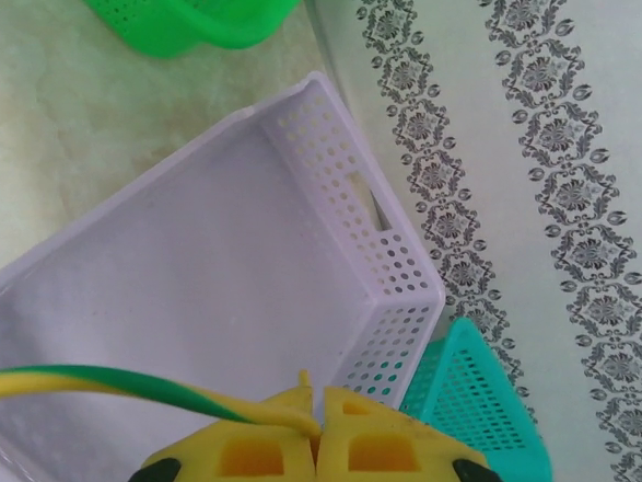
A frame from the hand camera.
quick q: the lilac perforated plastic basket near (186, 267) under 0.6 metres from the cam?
Yes

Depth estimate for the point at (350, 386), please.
About 0.393 metres from the camera.

